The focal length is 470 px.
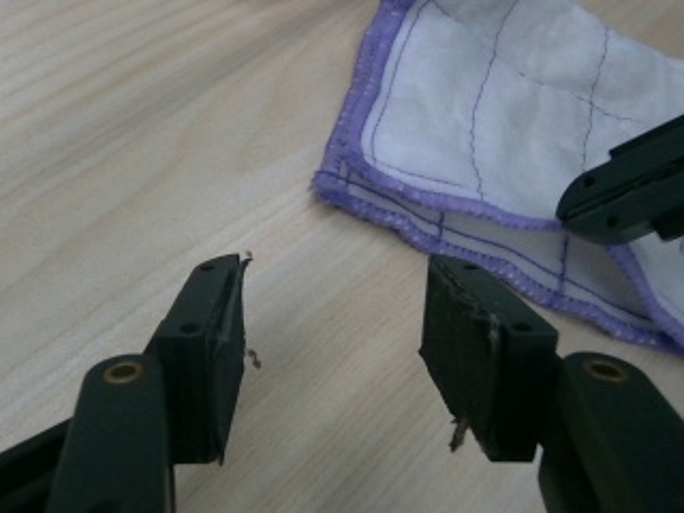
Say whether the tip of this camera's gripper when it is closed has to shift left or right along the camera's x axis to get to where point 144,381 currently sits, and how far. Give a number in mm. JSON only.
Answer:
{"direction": "left", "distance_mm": 27}

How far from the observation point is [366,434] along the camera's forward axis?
0.131m

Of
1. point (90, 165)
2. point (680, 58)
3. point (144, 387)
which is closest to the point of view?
point (144, 387)

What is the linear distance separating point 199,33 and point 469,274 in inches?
5.42

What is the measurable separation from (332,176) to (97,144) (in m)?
0.076

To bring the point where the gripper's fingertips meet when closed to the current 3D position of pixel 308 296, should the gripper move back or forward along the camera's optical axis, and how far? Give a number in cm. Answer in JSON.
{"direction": "forward", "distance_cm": 2.7}

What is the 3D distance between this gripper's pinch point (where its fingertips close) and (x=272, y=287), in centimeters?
3.2

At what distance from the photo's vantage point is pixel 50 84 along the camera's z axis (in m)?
0.143

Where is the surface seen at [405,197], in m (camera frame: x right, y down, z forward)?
(0.020, -0.019, 0.153)

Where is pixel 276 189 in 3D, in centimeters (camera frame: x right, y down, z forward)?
(-2.2, -2.2, 15.1)

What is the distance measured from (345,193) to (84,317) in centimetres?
8.7

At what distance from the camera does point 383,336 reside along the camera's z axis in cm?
14.3

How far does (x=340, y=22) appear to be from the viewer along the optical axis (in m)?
0.186

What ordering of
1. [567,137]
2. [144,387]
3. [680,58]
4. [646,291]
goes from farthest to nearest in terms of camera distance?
[680,58]
[567,137]
[646,291]
[144,387]

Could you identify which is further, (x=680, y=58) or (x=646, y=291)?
(x=680, y=58)

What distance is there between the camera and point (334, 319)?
0.460 feet

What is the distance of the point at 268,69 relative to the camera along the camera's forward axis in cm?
16.8

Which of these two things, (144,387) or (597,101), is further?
(597,101)

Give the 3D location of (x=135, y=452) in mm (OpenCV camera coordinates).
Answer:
(-24, 23, 52)

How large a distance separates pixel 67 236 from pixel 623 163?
0.162 meters

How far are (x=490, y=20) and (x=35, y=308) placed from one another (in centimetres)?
20.9

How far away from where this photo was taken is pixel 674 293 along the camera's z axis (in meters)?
0.176

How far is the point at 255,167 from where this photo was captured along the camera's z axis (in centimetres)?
15.2

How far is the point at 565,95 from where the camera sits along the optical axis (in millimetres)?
202

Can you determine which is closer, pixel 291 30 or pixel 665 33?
pixel 291 30

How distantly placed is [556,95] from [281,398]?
0.167m

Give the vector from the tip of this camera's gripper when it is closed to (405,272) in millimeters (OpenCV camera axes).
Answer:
(21, -2, 39)
